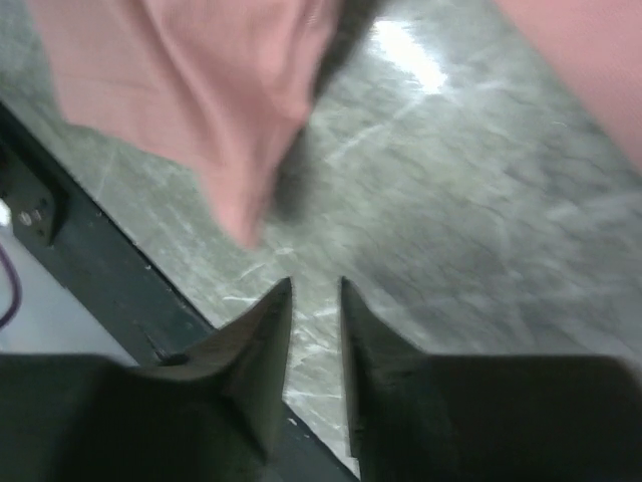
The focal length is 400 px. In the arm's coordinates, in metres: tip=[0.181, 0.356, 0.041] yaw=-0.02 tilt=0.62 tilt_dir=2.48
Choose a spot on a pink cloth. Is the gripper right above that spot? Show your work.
Pink cloth: pixel (202, 82)
Spot straight below the gripper: (347, 255)
Gap right in the picture ≈ -0.061 m
Gap up in the picture ≈ 0.068 m
Picture right, in the arm's axes = (cos(yaw), sin(yaw)) = (cos(-0.02), sin(-0.02)) = (1.000, -0.020)
Picture up, in the arm's axes = (-sin(yaw), cos(yaw)) = (0.020, 1.000)
Move = gap right × picture right + gap up × picture up = -0.061 × (1.000, -0.020) + 0.068 × (0.020, 1.000) = (-0.060, 0.069) m
Goal = tip + move = (0.181, 0.356) + (-0.060, 0.069) = (0.121, 0.425) m
Length of the move = √((-0.060)² + 0.069²) = 0.091 m
Lined up (within 0.02 m)? 0.091 ≥ 0.02, so no
